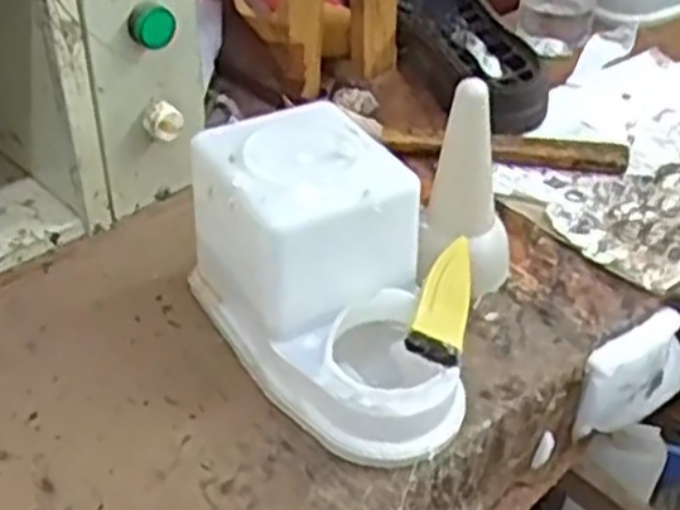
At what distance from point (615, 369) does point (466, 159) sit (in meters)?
0.16

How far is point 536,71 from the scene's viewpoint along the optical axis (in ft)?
2.57

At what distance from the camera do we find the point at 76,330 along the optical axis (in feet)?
1.98

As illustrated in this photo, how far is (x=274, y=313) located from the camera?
0.54m

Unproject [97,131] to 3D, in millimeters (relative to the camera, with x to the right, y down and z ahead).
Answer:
(-162, -83, 647)

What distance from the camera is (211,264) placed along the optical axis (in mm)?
603

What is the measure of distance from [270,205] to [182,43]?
19.8 centimetres

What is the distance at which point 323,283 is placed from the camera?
20.67 inches

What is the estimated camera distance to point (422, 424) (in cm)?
50.6

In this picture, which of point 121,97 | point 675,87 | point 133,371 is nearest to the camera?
point 133,371

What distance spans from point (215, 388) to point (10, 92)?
270 millimetres

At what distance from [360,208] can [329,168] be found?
0.03 meters

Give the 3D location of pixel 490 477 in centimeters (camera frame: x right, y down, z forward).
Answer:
(9.0, 13.4, 57.6)

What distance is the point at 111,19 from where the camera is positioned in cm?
61.6

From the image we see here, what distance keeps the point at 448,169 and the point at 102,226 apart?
251 millimetres

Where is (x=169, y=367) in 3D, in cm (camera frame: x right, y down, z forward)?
(-10.2, 6.7, 57.6)

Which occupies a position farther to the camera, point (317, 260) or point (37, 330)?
point (37, 330)

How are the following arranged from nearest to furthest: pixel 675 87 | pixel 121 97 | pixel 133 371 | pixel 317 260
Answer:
pixel 317 260 < pixel 133 371 < pixel 121 97 < pixel 675 87

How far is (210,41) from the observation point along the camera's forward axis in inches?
33.76

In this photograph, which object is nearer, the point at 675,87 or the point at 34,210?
the point at 34,210

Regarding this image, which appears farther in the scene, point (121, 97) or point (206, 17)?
point (206, 17)

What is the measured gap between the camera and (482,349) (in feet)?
1.93

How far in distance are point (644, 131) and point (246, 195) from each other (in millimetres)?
403
